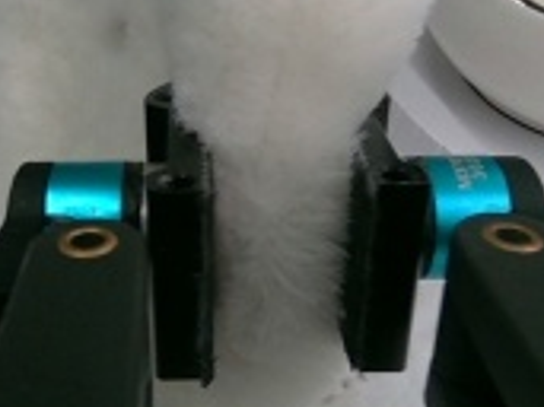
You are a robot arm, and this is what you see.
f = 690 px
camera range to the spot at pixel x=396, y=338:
10.0 cm
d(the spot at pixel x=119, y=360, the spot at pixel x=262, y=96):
5.0 cm
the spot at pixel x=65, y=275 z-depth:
6.9 cm
